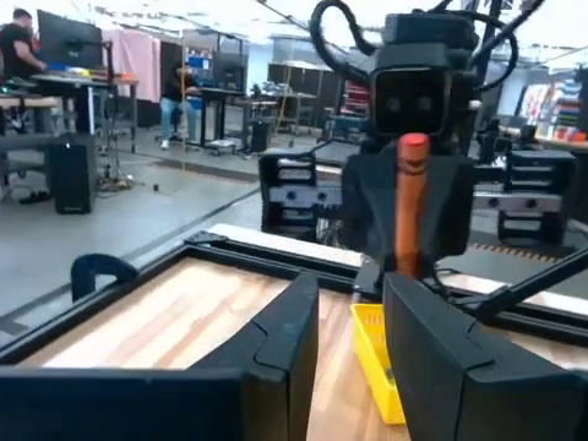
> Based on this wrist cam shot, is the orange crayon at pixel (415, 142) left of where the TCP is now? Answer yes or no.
no
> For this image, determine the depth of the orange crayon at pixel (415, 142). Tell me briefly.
It's 13.5 centimetres away.
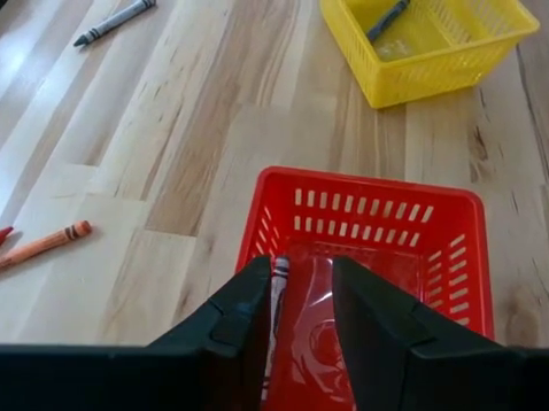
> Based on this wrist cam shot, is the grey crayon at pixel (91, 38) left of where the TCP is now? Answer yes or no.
yes
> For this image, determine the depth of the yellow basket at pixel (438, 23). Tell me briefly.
It's 31.9 centimetres away.
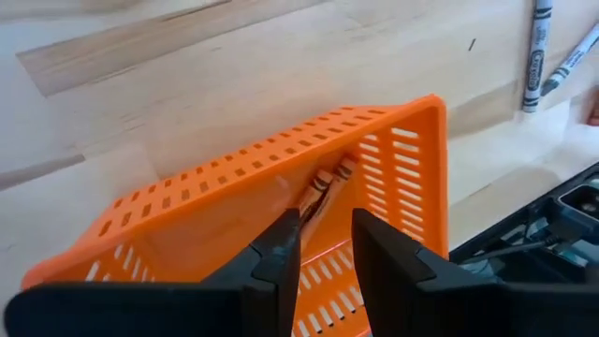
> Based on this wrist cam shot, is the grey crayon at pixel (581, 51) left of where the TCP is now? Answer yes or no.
no
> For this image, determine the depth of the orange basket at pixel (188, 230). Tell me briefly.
It's 15.9 centimetres away.
